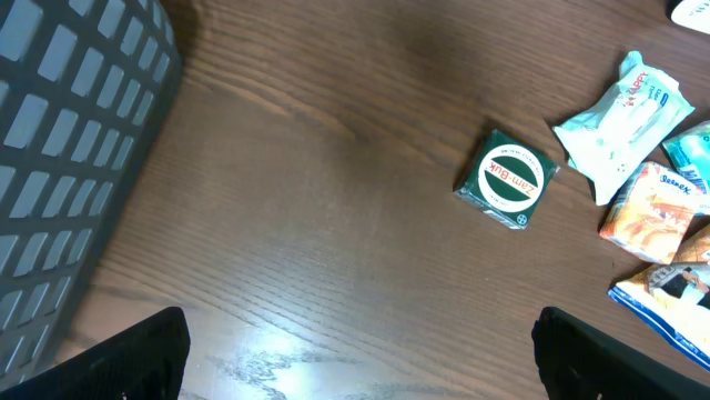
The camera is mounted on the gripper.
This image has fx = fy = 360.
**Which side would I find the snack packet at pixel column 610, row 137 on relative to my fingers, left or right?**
right

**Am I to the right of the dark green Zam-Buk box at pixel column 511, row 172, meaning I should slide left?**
No

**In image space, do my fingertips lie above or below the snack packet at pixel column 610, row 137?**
The fingertips appear below the snack packet at pixel column 610, row 137 in the frame.

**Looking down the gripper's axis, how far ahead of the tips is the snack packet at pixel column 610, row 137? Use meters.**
The snack packet at pixel column 610, row 137 is 0.218 m ahead.

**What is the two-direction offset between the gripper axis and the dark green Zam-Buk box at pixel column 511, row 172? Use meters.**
Shift 0.129 m to the right and 0.038 m down.

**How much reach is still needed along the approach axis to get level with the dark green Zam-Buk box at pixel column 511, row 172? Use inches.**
Around 8.2 in to go.

